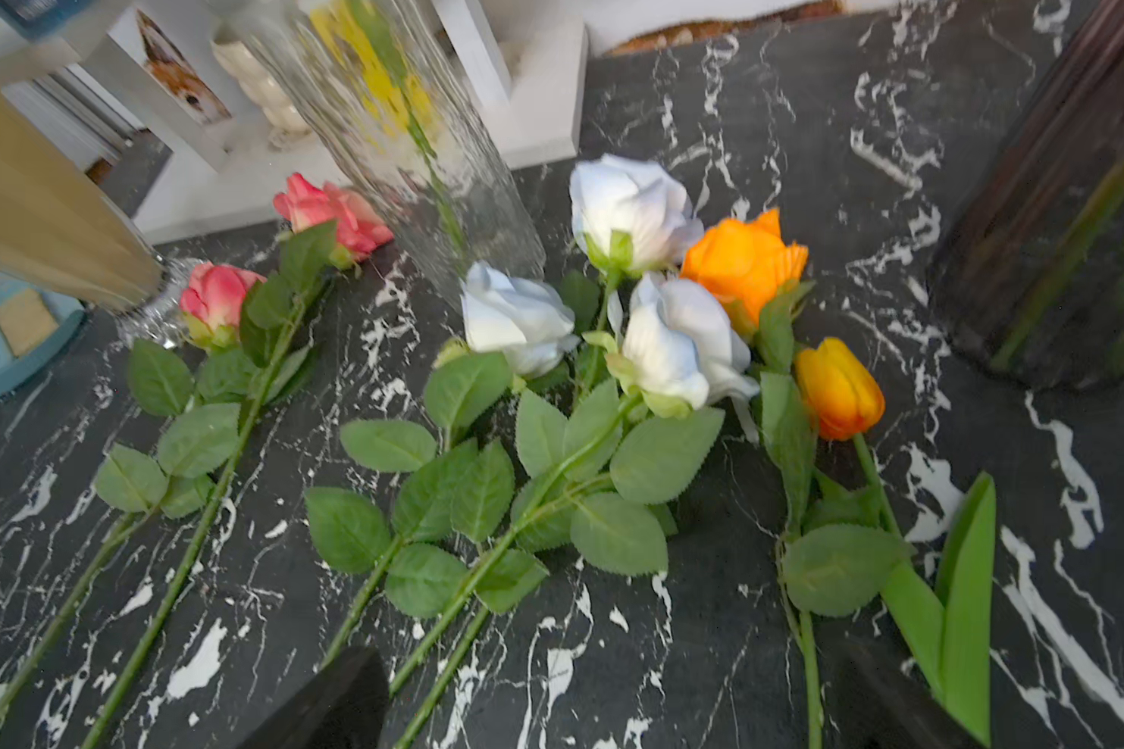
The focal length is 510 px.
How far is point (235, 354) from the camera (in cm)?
38.5
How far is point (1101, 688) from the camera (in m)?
0.188
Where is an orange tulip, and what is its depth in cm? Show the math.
Position in the image: (840, 393)
Opposite edges: (819, 346), (859, 432)
Apparent size = sqrt((859 - 819)^2 + (432 - 346)^2) = 95 px
Real size: about 4.2 cm
Depth = focal length * real size / apparent size = 510 * 4.2 / 95 = 22.5 cm
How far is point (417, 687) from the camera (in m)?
0.254
